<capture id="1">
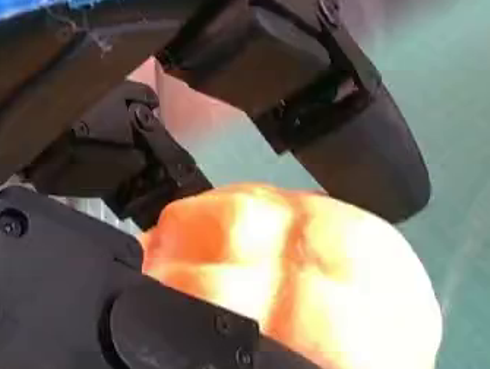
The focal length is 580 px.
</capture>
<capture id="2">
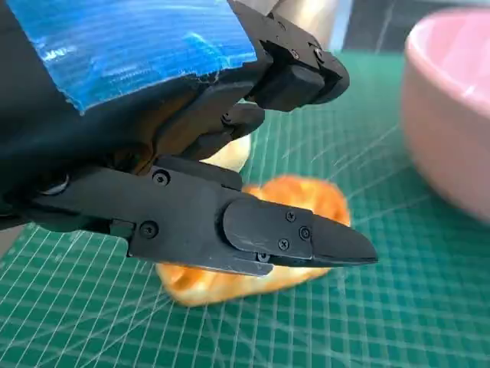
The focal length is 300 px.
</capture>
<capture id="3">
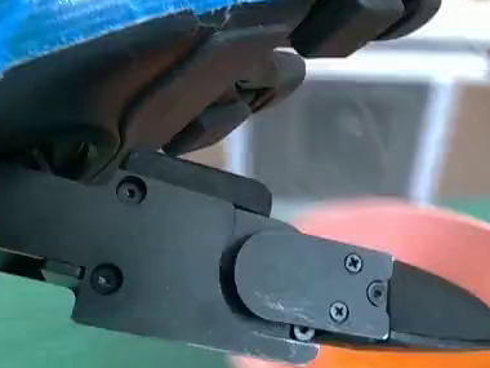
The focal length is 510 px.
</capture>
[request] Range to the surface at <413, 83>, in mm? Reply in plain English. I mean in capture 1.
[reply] The estimated depth of the surface at <413, 83> from the camera is 321 mm.
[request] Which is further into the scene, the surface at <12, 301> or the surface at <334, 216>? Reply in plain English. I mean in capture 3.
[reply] Comparing the surface at <12, 301> with the surface at <334, 216>, the object at greater depth is the surface at <12, 301>.
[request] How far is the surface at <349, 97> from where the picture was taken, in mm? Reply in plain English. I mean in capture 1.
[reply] Relative to the camera, the surface at <349, 97> sits at a depth of 131 mm.
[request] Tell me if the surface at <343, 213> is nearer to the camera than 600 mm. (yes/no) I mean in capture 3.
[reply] Yes
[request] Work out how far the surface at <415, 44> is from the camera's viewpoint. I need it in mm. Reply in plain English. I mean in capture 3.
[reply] The range from the camera to the surface at <415, 44> is 1026 mm.
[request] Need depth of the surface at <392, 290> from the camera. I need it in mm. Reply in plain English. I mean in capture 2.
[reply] The camera depth at the surface at <392, 290> is 173 mm.
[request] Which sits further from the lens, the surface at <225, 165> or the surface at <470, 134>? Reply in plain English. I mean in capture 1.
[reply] For the surface at <470, 134> versus the surface at <225, 165>, the deeper object is the surface at <225, 165>.
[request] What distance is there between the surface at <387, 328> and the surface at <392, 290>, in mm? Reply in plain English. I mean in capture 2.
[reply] From the surface at <387, 328> to the surface at <392, 290> it is 23 mm.
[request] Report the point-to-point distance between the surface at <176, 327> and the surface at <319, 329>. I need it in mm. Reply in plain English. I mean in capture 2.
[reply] A string stretched from the surface at <176, 327> to the surface at <319, 329> would measure 76 mm.
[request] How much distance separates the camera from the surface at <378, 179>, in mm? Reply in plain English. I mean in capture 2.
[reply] From where the picture was taken, the surface at <378, 179> is about 232 mm away.
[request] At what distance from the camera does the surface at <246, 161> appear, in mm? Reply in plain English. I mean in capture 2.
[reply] The surface at <246, 161> has a depth from the camera of 245 mm.
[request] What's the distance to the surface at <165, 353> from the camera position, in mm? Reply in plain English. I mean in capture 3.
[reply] The depth of the surface at <165, 353> is 342 mm.
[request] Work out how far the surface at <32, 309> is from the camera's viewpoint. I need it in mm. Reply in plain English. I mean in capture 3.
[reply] The surface at <32, 309> is at a depth of 379 mm.
